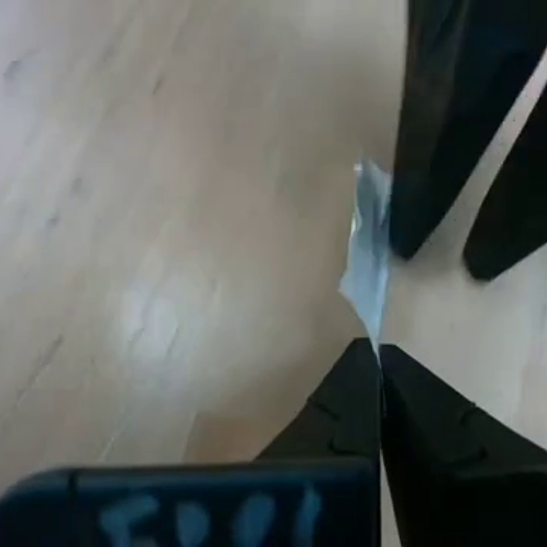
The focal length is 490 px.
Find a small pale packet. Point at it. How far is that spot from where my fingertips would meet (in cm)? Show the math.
Where the fingertips would meet: pixel (382, 364), depth ≈ 11.0 cm
Small pale packet: pixel (368, 249), depth ≈ 11.5 cm
Ahead = object depth - fingertip depth = 11.5 - 11.0 = 0.5 cm
Right of the fingertips ≈ -0.3 cm
Down from the fingertips ≈ -2.6 cm
Distance = sqrt(ahead^2 + right^2 + down^2) = sqrt(0.5^2 + (-0.3)^2 + (-2.6)^2) = 2.7 cm
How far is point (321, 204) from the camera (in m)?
0.110
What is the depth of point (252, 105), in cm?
10.3
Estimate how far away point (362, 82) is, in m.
0.119
